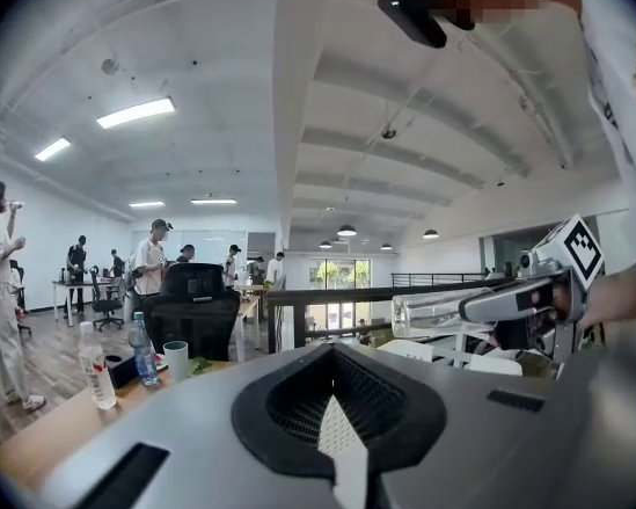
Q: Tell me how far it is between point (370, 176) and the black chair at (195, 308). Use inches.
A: 188.4 inches
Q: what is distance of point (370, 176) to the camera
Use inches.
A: 172.7 inches
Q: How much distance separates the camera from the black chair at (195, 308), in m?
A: 0.724 meters
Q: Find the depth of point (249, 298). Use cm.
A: 213.1 centimeters
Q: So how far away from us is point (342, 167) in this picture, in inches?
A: 159.5 inches
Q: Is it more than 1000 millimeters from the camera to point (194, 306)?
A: No
